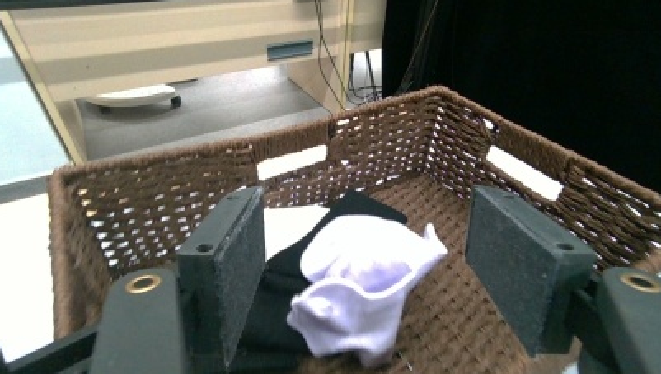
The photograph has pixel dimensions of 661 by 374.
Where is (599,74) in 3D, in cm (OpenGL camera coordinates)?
(82.5, 34.4, -109.4)

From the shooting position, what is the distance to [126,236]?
30.9 cm

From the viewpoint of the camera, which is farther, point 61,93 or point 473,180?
point 61,93

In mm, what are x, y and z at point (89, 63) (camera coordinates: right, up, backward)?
(-841, 432, -1244)

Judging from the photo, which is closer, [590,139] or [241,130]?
[590,139]

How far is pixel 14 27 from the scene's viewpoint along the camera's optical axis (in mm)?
1085

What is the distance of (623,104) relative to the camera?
1.05 m

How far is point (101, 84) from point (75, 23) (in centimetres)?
21.1

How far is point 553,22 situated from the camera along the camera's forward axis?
1184 mm

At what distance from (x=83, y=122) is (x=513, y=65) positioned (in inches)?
77.05

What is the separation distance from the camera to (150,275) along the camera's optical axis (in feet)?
0.22

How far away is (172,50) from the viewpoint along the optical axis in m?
1.35

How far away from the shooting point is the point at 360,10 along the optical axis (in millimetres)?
1635

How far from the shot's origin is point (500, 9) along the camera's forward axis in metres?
1.35

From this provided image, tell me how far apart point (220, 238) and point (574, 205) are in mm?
338

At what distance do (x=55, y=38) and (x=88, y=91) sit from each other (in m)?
0.19

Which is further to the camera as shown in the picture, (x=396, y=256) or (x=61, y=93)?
(x=61, y=93)

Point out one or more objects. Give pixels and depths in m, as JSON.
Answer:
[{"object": "white sock", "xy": [360, 272], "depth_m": 0.272}]
